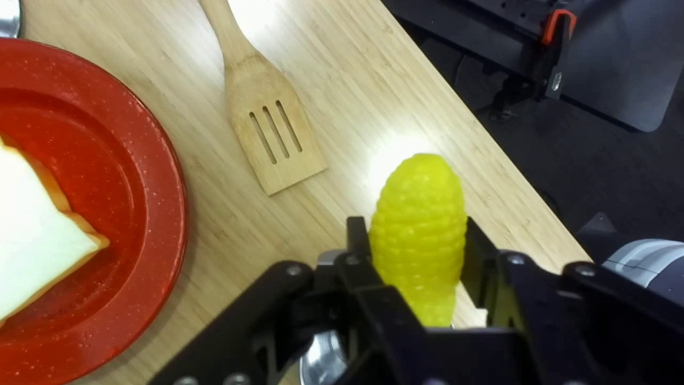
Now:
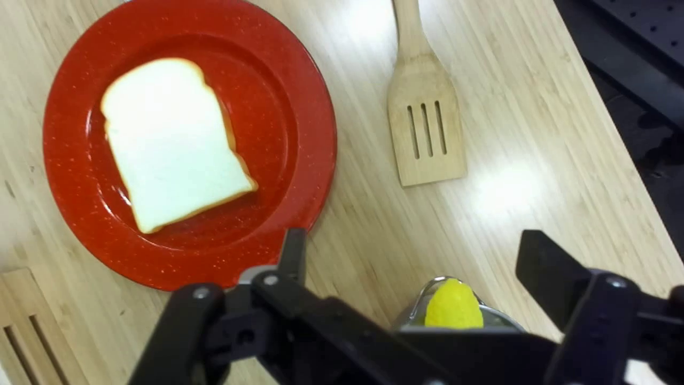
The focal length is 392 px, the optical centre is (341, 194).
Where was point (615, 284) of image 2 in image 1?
on the gripper
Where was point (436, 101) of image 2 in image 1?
[277, 101]
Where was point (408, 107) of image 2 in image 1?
[250, 113]
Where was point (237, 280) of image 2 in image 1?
[112, 355]
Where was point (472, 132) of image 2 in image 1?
[321, 123]
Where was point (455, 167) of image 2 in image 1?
[314, 161]
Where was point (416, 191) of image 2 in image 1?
[284, 196]
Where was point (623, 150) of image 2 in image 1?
[462, 105]
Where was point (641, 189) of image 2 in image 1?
[486, 136]
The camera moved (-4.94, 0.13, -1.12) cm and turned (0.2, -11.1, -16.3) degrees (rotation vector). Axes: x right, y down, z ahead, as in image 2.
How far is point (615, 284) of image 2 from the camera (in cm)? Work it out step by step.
Same point in image 1: it moves with the camera, so can't triangulate
Depth: about 11.3 cm
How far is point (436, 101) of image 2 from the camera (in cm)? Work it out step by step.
Same point in image 1: (277, 101)
Lens distortion: small
With the camera's turn undone = (277, 101) rotated by (-0.2, 11.1, 16.3) degrees = (381, 100)
Parallax in x = 381 - 436 = -55 px
Pixels from centre = 381 - 341 = 40 px
Depth = (focal length * move right - pixels from centre * move ahead) / parallax = (392 * (-4.94) - 40 * (-1.12)) / (-55) = (-1936.48 - (-44.8)) / (-55) = -1891.68 / (-55) = 34.4 cm
